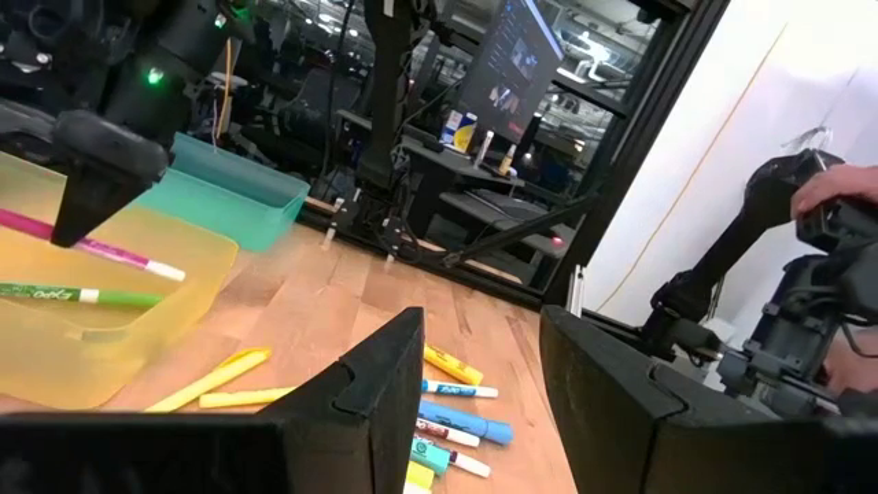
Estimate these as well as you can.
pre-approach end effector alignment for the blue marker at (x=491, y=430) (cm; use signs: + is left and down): -3, 24
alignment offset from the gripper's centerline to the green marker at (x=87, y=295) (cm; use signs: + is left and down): 30, 10
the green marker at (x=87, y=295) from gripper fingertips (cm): 38
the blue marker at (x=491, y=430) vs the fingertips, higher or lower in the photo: lower
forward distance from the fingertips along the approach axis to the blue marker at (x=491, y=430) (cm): 23
